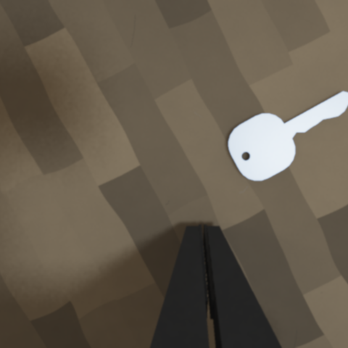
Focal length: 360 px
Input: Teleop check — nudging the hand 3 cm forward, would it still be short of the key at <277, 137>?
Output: No.
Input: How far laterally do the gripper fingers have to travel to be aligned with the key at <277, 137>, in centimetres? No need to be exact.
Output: right by 3
